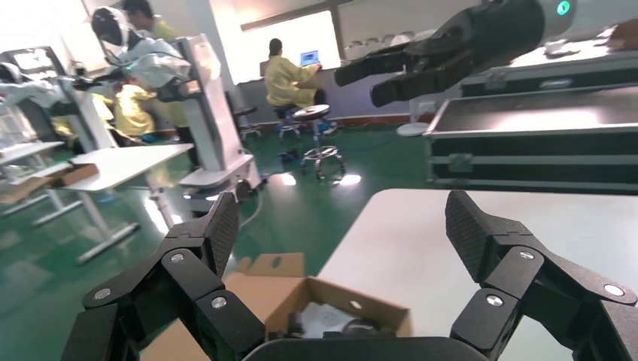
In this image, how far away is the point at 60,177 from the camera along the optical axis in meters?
1.534

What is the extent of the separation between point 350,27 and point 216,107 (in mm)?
1863

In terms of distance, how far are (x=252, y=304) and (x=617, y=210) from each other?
2.091ft

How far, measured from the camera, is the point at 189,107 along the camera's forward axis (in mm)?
2165

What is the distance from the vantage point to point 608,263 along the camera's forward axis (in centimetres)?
46.7

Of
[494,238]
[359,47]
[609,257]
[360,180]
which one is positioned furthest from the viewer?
[359,47]

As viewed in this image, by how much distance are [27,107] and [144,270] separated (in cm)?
430.6

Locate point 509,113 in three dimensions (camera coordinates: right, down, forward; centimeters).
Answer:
(99.2, -36.8, 169.5)

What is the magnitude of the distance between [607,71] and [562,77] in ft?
0.613

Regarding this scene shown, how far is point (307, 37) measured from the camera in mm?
3549

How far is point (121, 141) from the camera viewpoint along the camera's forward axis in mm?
3977

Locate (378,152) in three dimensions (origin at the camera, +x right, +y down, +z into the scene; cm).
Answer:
(49.7, -27.2, 278.0)

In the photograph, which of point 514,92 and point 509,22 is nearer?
point 509,22

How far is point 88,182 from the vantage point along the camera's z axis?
1.542 m

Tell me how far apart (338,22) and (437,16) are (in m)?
0.971

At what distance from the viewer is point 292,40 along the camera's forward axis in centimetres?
363.1

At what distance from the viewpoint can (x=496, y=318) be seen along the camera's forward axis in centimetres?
7.8

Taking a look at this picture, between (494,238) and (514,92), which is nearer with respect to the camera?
(494,238)

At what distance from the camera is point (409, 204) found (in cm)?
73.4

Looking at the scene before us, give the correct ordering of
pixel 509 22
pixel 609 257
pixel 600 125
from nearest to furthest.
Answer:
pixel 509 22, pixel 609 257, pixel 600 125

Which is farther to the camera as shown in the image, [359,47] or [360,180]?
[359,47]

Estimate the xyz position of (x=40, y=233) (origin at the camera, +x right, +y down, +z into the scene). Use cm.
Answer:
(-232.5, 41.0, 269.8)

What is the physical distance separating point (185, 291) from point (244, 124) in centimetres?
421.4
